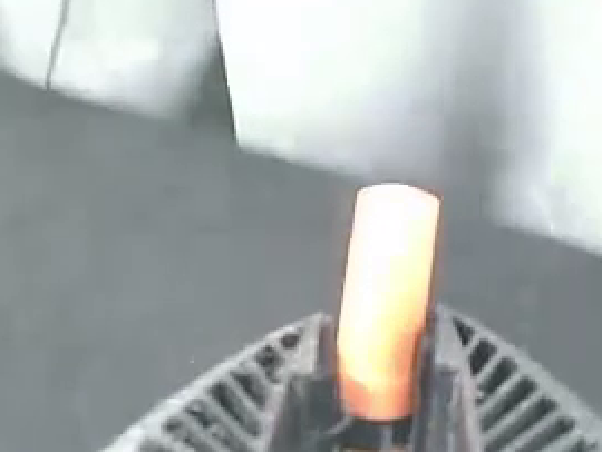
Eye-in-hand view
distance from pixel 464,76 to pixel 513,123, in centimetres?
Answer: 3.8 cm
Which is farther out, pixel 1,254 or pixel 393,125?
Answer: pixel 393,125
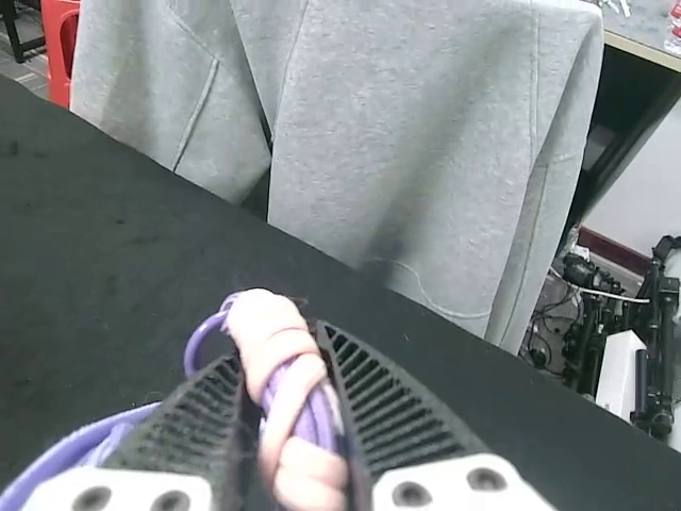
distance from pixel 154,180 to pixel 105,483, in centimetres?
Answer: 44.0 cm
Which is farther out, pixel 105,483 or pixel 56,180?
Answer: pixel 56,180
